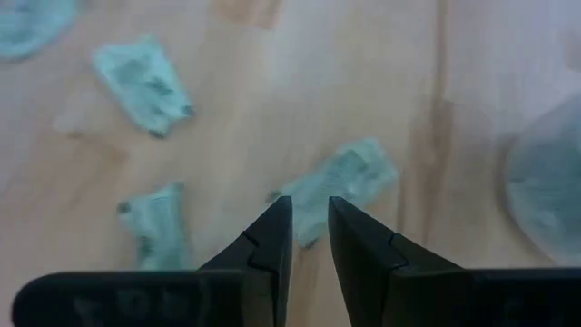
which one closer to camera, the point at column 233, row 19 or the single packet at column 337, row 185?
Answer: Going with the single packet at column 337, row 185.
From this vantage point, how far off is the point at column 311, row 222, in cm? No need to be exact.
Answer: 13 centimeters or so.
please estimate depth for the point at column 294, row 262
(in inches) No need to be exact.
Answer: It's roughly 5 inches from the lens.
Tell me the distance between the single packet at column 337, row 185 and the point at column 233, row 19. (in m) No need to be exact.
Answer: It comes to 0.11 meters.
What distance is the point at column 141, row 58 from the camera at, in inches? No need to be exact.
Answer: It's roughly 6 inches from the lens.
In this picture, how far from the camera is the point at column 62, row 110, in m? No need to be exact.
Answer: Roughly 0.14 meters.
